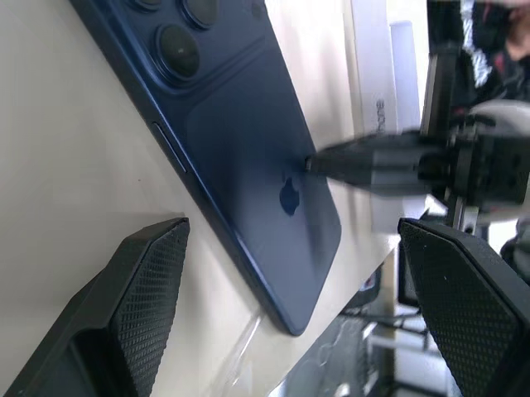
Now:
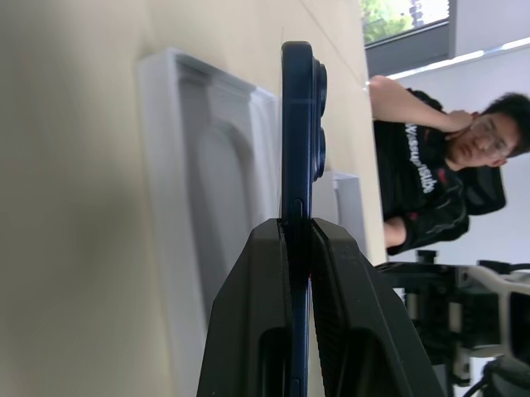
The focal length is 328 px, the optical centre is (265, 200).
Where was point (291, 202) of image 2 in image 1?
moved
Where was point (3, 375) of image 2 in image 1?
[4, 94]
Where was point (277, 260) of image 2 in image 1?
on the gripper
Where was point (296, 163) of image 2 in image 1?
moved
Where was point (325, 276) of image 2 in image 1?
on the gripper
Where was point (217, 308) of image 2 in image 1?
on the gripper
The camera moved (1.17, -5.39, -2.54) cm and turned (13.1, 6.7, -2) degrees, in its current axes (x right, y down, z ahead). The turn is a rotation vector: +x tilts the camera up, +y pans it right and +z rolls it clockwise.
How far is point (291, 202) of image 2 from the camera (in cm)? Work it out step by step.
Match in image 1: it moved, so can't triangulate
Depth ≈ 9.4 cm
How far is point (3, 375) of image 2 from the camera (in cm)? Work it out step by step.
Match in image 1: (4, 94)
Lens distortion: too large to triangulate
Depth ≈ 8.3 cm
